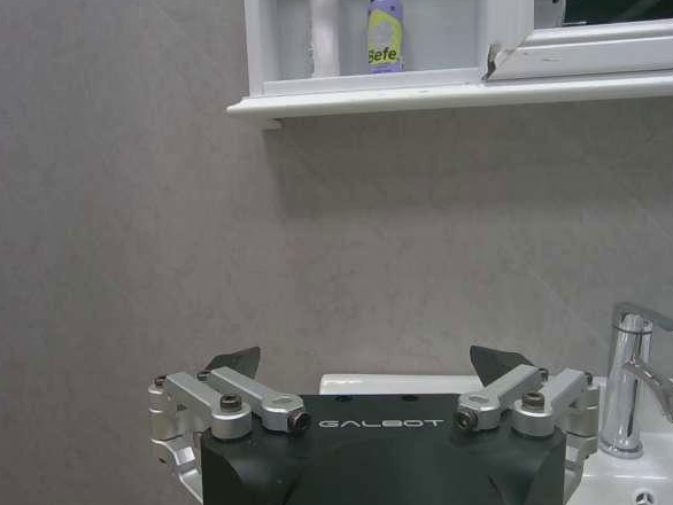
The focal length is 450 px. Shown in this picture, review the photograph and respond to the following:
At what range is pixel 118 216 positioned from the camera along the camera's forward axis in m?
0.71

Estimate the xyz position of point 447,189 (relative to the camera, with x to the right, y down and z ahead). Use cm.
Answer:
(15.4, -8.7, 62.4)

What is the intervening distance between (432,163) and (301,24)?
0.861 ft

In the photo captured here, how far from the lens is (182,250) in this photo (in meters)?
0.70

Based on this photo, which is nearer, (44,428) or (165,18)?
(165,18)

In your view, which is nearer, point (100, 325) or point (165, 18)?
point (165, 18)

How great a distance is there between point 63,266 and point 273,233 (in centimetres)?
35.7

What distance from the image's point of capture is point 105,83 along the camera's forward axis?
68.0cm

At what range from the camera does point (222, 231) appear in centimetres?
68.3

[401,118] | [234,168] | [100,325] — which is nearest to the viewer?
[401,118]

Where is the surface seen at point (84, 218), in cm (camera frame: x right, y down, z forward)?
(-39.8, -5.4, 71.5)

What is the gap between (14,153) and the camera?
71.7cm

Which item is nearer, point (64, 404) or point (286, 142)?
point (286, 142)

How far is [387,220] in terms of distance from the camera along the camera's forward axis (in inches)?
25.32

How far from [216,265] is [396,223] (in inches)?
11.03

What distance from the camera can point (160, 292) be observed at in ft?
2.34

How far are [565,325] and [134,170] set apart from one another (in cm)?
67.3

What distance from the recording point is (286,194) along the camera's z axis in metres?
0.66

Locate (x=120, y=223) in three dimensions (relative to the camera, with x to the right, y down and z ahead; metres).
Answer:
(-0.338, -0.046, 0.707)

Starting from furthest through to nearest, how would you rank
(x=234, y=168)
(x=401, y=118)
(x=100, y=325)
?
(x=100, y=325)
(x=234, y=168)
(x=401, y=118)

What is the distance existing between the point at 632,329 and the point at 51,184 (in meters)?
0.85

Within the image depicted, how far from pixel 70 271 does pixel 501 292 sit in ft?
2.20

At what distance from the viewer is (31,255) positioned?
29.05 inches
